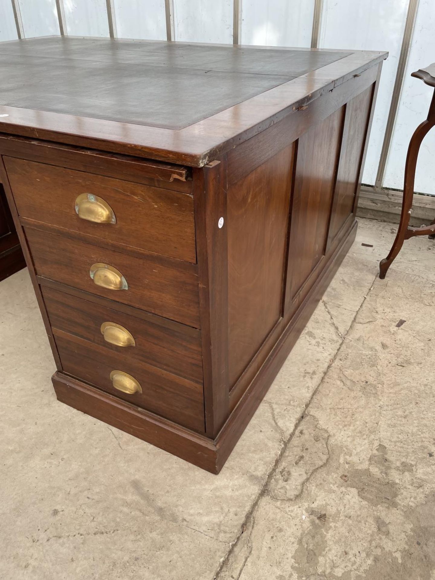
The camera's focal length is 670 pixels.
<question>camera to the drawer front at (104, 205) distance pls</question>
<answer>1.23 meters</answer>
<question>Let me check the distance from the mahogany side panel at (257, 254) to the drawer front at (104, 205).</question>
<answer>0.35 meters</answer>
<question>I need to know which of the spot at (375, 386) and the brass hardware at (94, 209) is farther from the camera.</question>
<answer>The spot at (375, 386)</answer>
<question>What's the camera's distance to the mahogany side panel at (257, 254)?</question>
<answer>1.41 meters</answer>
